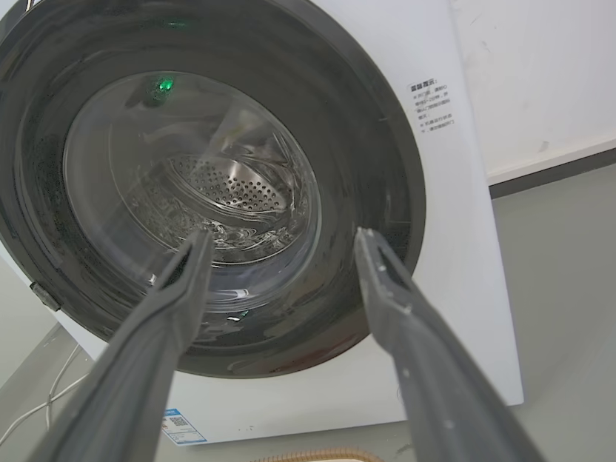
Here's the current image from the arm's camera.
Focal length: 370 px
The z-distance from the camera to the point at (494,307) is 18.0 inches.
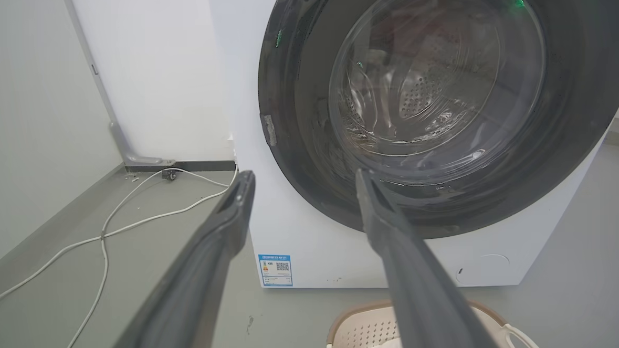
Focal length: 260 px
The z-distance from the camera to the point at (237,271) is 28.3 inches.
